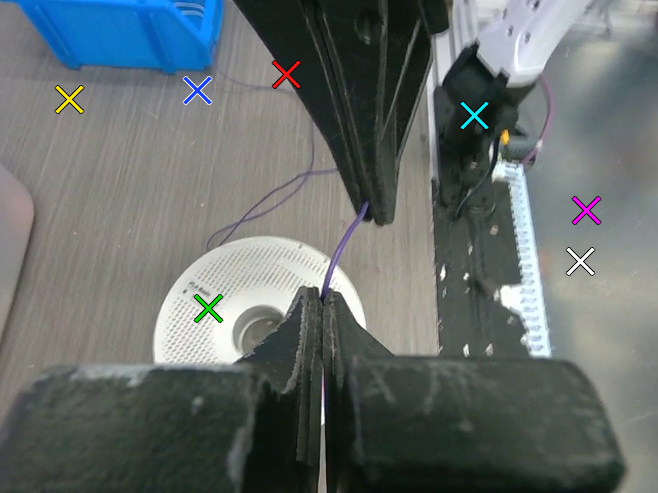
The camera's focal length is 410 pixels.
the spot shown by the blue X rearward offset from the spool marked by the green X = 0.18m
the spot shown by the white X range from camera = 0.50m
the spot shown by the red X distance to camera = 0.14m
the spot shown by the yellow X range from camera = 0.55m
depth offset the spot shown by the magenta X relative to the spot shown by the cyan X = 0.09m
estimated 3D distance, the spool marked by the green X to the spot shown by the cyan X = 0.35m
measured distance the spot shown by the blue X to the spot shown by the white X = 0.56m
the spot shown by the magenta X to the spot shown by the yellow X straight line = 0.72m
